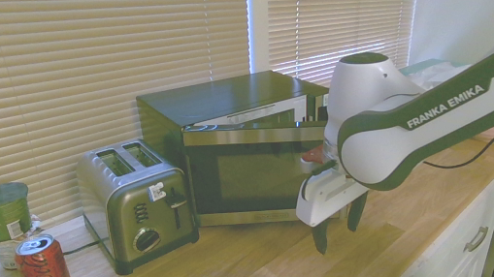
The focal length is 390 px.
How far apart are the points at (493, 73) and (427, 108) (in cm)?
6.8
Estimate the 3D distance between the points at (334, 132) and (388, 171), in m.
0.15
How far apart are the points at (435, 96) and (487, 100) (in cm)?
4.8
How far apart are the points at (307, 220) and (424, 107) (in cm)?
27.2
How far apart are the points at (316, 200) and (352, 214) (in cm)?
17.2
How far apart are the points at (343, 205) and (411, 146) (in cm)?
24.7
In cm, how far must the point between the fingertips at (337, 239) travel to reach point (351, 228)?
4.0
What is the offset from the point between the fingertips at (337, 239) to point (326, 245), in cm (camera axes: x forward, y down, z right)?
-4.4, -0.1, -2.3
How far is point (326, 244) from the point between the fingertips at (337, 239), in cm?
5.2
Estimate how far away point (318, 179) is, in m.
0.57
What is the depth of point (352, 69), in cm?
51.6
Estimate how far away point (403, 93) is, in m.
0.50
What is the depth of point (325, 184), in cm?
56.9
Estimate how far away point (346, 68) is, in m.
0.52
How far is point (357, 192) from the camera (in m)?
0.65
